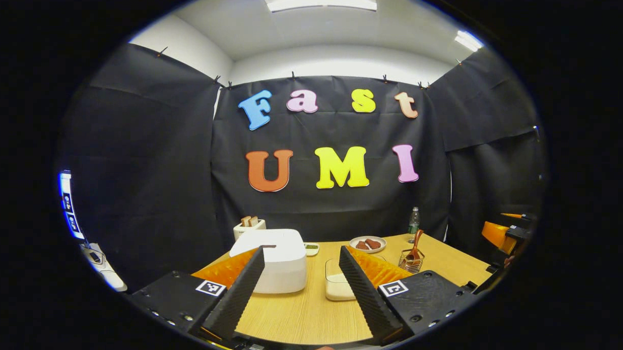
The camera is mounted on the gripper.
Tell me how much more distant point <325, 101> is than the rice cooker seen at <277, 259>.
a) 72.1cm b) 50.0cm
a

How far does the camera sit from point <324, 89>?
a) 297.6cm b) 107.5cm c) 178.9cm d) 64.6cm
b

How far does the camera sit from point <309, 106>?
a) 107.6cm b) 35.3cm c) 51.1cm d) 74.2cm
a

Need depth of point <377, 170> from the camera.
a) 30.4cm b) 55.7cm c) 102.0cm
c

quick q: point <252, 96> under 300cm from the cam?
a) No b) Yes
b

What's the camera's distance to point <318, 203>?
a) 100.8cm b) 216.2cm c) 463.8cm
a

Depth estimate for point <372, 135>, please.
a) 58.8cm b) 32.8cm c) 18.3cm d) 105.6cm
d

